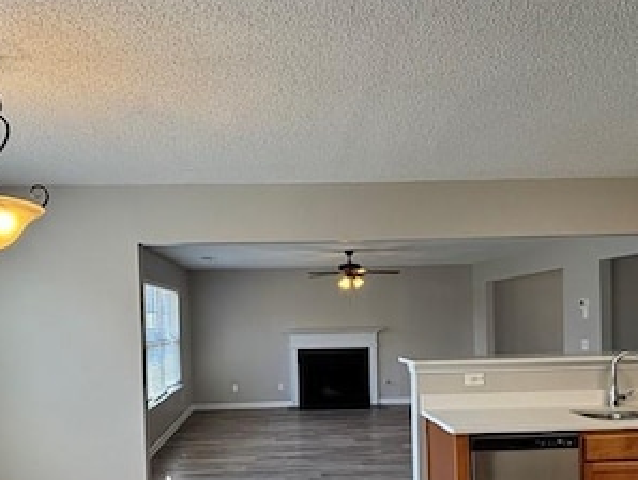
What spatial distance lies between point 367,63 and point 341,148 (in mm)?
1026

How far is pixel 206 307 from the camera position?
1010 cm

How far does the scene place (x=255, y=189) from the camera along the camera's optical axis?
154 inches

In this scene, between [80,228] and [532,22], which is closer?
[532,22]

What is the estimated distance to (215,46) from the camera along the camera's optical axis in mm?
2026

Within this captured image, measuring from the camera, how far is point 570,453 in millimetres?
3235

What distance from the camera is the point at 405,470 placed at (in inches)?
227

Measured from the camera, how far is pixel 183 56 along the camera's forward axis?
2.09 meters

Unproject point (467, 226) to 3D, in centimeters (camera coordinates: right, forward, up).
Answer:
(97, 398, 6)

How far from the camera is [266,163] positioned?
3460 mm

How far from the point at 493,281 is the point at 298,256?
366 centimetres

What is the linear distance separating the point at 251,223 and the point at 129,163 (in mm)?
865

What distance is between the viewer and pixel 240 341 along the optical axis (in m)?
10.1

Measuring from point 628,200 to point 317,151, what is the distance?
2.18 metres

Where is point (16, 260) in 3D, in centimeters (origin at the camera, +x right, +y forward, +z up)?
(-196, 374, -15)

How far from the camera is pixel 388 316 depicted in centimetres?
1040

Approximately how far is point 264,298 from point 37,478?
265 inches

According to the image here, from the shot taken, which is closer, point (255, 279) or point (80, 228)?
point (80, 228)

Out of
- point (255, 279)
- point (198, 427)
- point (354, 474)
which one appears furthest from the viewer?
point (255, 279)

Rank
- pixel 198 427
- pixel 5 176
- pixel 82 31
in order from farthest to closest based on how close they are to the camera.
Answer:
1. pixel 198 427
2. pixel 5 176
3. pixel 82 31

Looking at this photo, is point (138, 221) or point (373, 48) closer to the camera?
point (373, 48)

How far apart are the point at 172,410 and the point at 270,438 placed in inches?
59.0

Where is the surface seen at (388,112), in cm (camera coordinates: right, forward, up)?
(29, 270, 53)
